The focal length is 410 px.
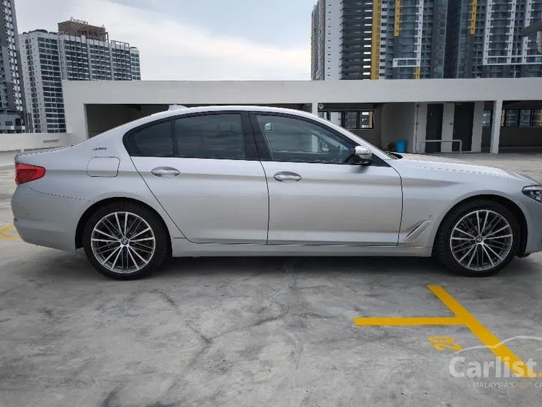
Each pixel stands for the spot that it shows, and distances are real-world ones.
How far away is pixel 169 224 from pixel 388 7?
284 ft

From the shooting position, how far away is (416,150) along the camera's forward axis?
24.0m

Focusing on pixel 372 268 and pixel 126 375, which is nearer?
pixel 126 375

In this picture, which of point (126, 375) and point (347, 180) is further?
point (347, 180)

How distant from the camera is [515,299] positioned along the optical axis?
11.3 ft

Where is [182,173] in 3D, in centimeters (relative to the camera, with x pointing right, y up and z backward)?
(-81, 27, -381)

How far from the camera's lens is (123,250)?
12.9 feet

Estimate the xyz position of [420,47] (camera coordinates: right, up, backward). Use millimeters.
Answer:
(28884, 29985, -78643)

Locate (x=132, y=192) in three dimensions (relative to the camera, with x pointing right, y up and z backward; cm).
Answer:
(-125, 10, -379)

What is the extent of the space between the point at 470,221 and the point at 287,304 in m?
1.95

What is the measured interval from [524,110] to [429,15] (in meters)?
58.1

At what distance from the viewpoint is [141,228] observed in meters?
3.89

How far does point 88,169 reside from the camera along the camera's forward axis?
3.86 metres

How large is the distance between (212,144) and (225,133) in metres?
0.17

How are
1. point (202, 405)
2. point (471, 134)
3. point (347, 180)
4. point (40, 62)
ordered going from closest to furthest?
point (202, 405) → point (347, 180) → point (471, 134) → point (40, 62)

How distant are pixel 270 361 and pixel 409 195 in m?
2.09

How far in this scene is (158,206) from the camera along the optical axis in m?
3.80

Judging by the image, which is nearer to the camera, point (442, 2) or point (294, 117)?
point (294, 117)

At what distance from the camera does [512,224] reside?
3.84 meters

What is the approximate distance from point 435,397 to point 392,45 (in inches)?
3384

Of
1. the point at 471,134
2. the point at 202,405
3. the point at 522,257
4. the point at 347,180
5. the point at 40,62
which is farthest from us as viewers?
the point at 40,62

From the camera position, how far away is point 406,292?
11.8ft

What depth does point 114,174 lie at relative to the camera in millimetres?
3833
